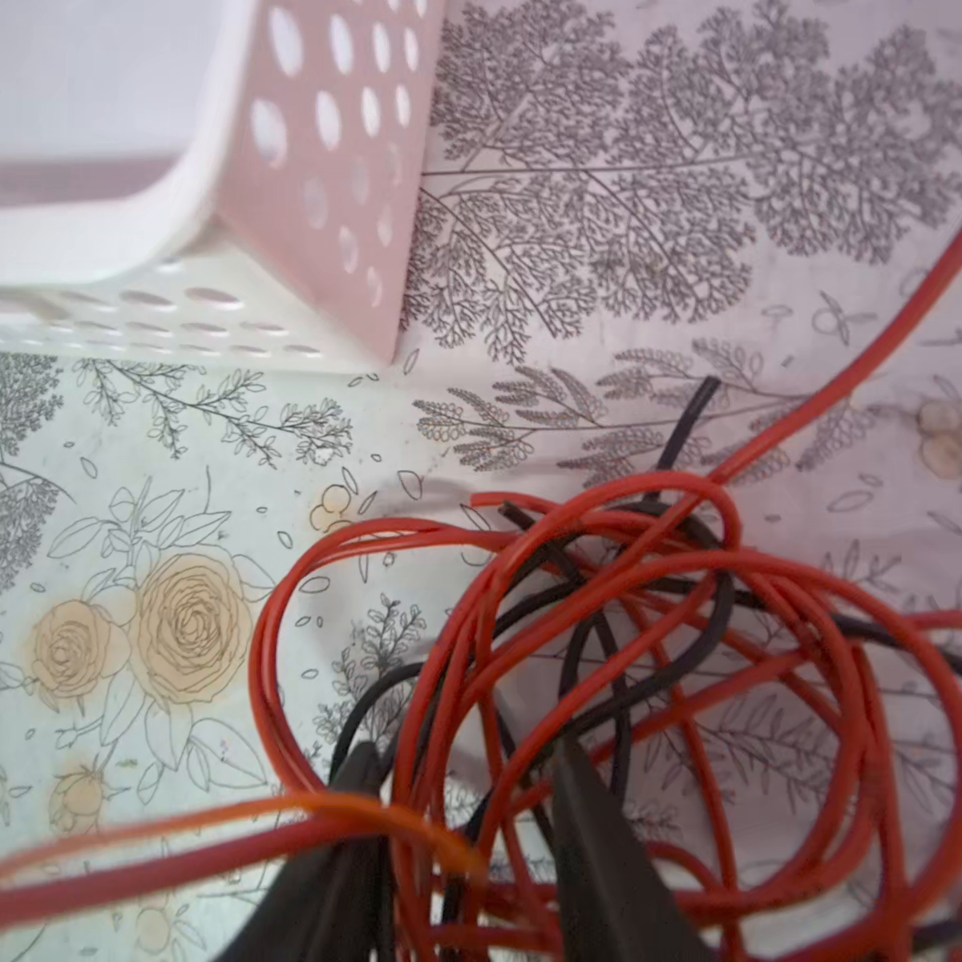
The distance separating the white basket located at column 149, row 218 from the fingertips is 9.3 cm.
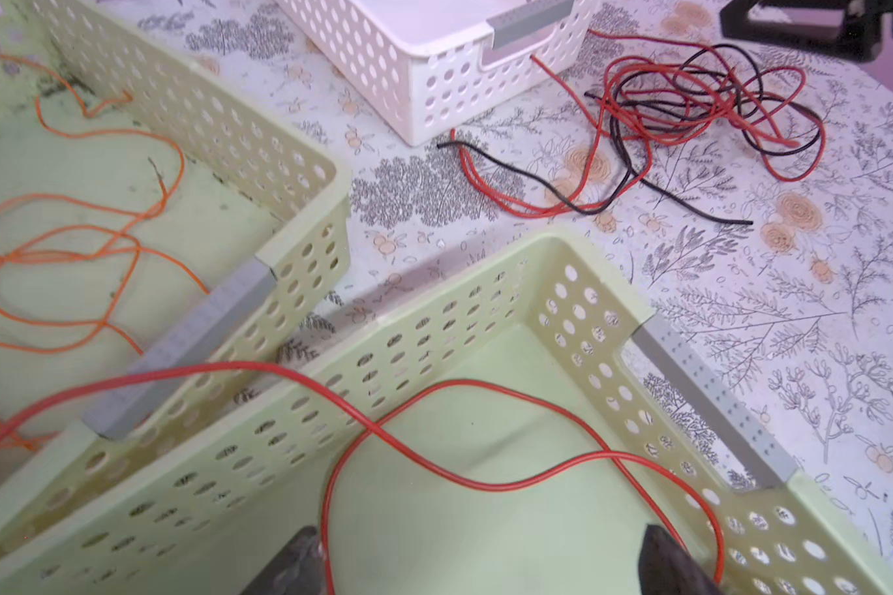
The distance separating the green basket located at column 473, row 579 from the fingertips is 14.4 cm.
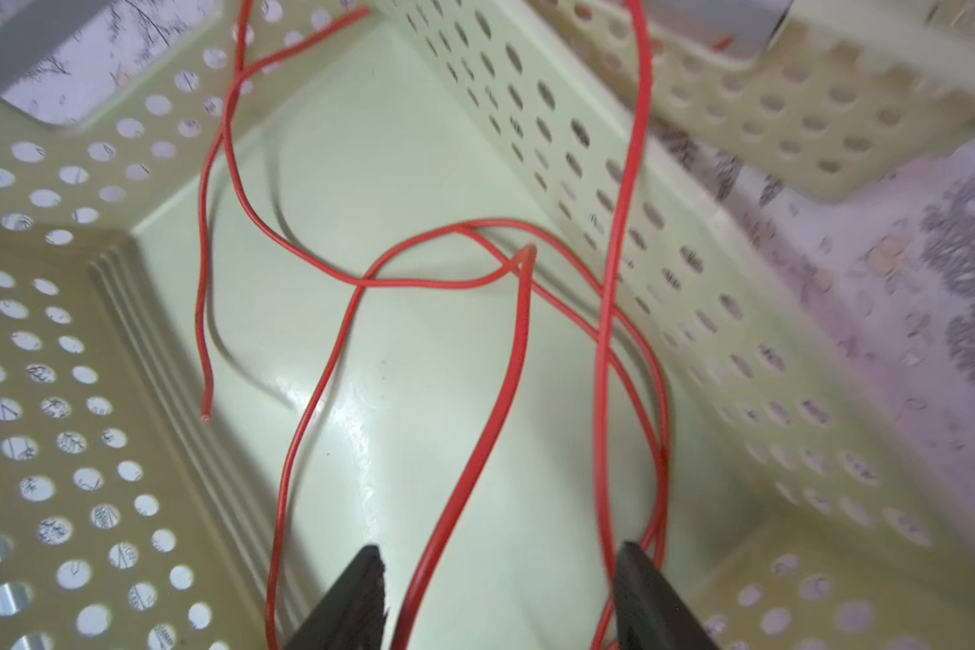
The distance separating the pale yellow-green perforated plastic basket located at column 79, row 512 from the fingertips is 15.1 cm.
